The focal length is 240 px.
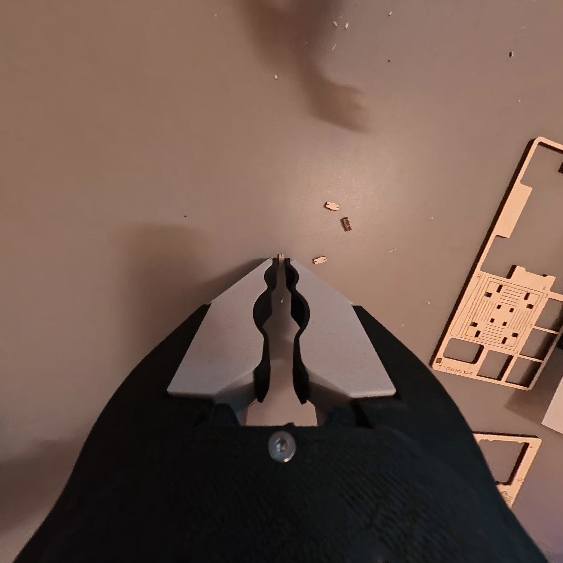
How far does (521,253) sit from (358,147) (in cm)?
13.9

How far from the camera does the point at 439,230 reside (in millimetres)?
159

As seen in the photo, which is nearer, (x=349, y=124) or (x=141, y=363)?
(x=141, y=363)

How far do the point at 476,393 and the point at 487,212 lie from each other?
5.55 inches

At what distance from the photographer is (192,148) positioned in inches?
5.39

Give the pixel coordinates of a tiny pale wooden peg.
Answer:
(280, 259)

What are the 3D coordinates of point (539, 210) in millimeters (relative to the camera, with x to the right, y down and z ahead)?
(175, -48, 160)

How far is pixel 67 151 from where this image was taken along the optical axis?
13.3 cm

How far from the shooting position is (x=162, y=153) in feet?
0.448

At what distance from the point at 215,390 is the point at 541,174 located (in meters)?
0.231

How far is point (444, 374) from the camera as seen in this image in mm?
185

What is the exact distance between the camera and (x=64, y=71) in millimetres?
124

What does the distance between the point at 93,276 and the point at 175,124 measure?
105 mm

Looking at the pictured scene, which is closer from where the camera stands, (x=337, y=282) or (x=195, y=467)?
(x=195, y=467)

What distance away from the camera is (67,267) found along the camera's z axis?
0.481 ft

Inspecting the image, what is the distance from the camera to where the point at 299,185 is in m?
0.146

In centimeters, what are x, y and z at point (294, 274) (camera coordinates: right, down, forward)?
(0.7, -0.4, 11.6)

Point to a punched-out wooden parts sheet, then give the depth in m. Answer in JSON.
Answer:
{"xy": [502, 310], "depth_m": 0.173}
